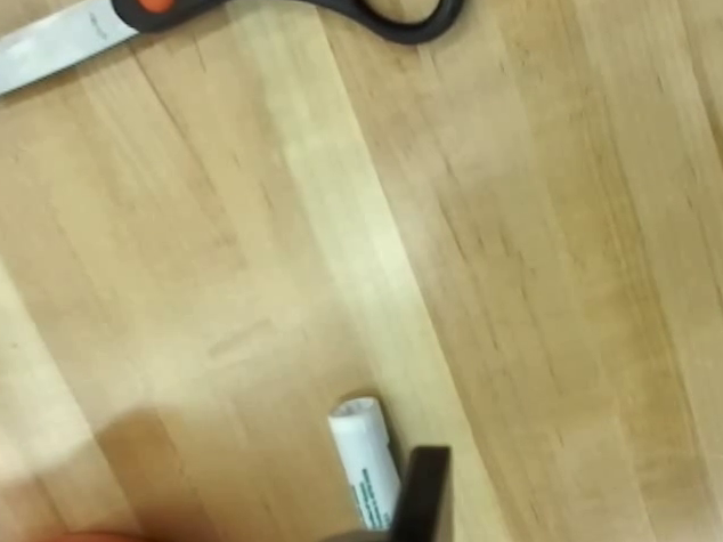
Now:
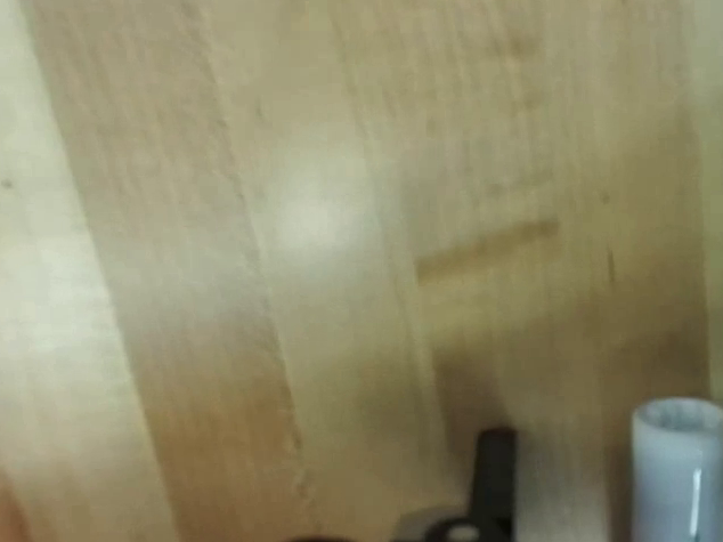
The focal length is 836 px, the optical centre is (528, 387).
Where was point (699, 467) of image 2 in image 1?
[362, 432]
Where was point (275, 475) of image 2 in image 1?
[168, 465]
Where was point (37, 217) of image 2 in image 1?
[30, 357]
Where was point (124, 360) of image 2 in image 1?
[83, 417]
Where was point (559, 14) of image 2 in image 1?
[242, 220]
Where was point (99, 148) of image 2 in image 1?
[50, 321]
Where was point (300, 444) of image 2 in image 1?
[176, 448]
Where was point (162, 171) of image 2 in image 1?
[79, 327]
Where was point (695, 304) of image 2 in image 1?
[356, 347]
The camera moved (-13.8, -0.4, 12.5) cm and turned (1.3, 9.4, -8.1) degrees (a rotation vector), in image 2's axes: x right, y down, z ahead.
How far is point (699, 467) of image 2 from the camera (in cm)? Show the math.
In image 1: (362, 432)
Lens distortion: small
With the camera's turn undone = (362, 432) rotated by (-1.3, -9.4, 8.1) degrees = (207, 419)
Shift in x = 207 - 699 = -492 px
Pixels from centre = 207 - 528 = -321 px
Depth = (focal length * move right - pixels from centre * move ahead) / shift = (836 * (-13.8) - (-321) * 12.5) / (-492) = (-11536.8 - (-4012.5)) / (-492) = -7524.3 / (-492) = 15.3 cm
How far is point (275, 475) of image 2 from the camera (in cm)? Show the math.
In image 1: (168, 465)
Lens distortion: small
With the camera's turn undone = (168, 465) rotated by (-1.3, -9.4, 8.1) degrees = (-19, 426)
Shift in x = -19 - 275 = -294 px
Pixels from centre = -19 - 528 = -547 px
Depth = (focal length * move right - pixels from centre * move ahead) / shift = (836 * (-13.8) - (-547) * 12.5) / (-294) = (-11536.8 - (-6837.5)) / (-294) = -4699.3 / (-294) = 16.0 cm
